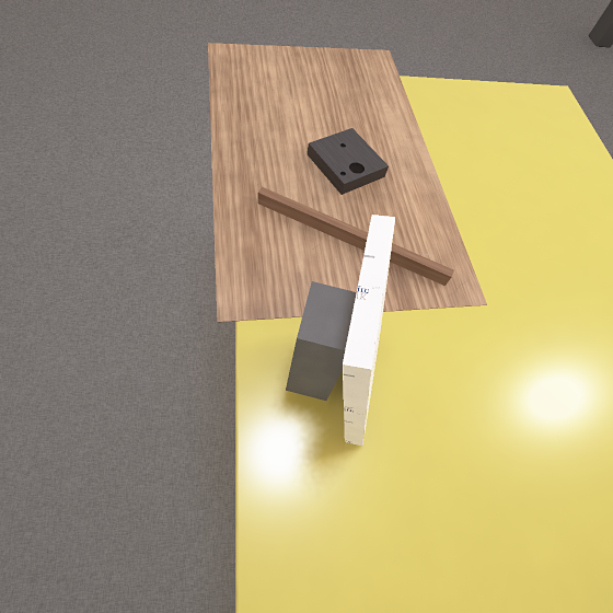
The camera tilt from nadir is 30°.
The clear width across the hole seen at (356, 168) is 2 cm.
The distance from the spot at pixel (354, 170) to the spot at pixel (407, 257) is 18 cm.
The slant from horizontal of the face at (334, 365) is 90°.
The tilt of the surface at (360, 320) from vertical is 79°.
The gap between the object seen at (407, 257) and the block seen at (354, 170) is 7 cm.
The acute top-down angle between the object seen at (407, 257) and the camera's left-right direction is 25°.
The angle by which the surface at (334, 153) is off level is 0°.
